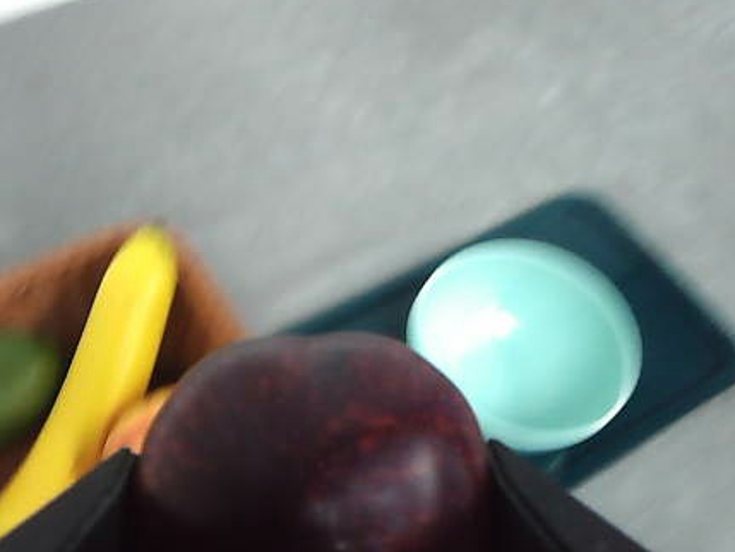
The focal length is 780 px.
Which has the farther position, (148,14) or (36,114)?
(148,14)

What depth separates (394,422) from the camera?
10.5 centimetres

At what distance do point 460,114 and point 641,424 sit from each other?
262mm

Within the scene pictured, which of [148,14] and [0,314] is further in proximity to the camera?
[148,14]

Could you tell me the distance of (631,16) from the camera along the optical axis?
67.9 cm

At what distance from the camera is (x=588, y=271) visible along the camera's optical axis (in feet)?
1.745

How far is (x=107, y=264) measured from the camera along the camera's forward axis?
42.7 centimetres

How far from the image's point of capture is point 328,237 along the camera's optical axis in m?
0.526

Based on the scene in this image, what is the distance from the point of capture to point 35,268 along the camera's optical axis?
41.4 cm

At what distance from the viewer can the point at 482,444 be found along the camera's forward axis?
115mm

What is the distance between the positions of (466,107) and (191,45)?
0.222m

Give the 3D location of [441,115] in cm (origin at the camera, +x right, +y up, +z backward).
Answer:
(5.6, 12.2, -59.7)

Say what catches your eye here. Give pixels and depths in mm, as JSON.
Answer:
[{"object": "banana", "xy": [95, 376], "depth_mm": 383}]

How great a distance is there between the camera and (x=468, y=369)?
1.577 ft

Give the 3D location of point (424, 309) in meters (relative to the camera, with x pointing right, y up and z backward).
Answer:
(0.033, -0.019, -0.453)

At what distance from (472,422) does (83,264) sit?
0.352 metres

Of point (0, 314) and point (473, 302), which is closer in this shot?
point (0, 314)

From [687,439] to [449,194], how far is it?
218mm
